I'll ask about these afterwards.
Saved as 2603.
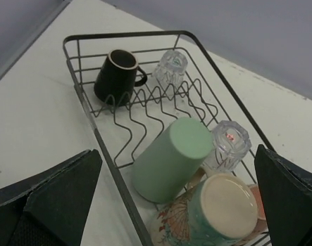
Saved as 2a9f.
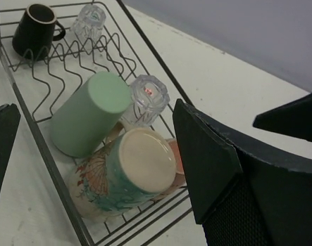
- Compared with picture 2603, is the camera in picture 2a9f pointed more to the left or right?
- Right
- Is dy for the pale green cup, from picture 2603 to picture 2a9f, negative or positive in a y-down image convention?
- Negative
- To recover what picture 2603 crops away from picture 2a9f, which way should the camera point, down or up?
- Down
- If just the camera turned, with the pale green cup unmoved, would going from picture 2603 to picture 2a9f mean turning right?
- Yes
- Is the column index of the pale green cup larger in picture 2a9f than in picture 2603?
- No
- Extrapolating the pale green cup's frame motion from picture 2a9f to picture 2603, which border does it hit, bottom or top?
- Bottom
